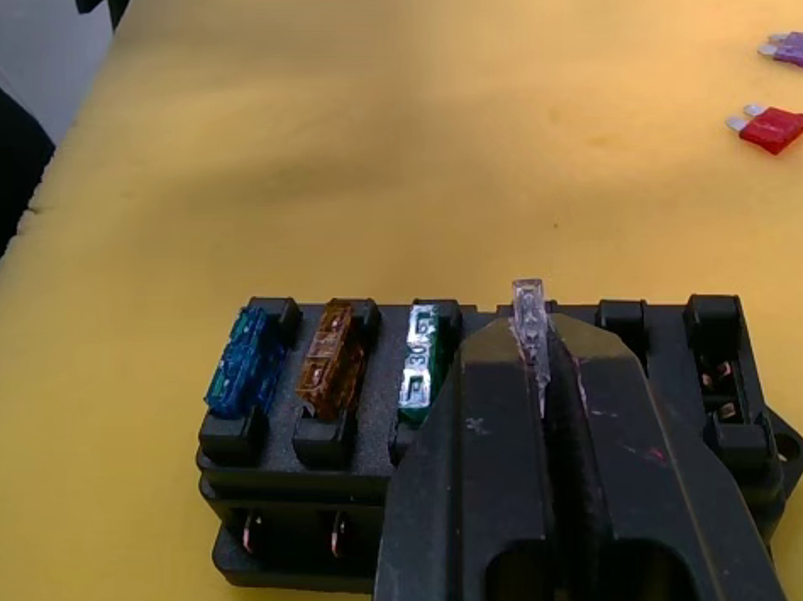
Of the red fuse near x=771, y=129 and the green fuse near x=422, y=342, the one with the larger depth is the red fuse.
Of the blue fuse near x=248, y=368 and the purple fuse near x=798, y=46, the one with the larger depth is the purple fuse.
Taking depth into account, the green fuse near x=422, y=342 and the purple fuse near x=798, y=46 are 0.182 m apart.
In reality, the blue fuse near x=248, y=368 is 0.011 m wide.
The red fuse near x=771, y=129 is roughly 0.020 m across.
